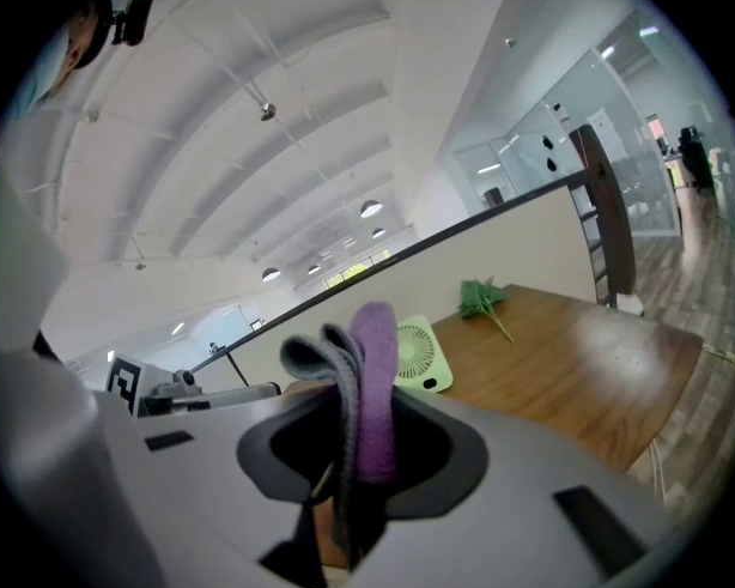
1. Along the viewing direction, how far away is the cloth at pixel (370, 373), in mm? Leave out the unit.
95
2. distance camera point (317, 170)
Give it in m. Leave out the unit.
3.336
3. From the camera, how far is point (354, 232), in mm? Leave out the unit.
5771
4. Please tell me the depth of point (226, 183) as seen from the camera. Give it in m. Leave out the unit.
2.498
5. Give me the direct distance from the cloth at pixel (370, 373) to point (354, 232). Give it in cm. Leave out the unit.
605.4
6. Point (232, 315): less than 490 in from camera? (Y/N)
Y
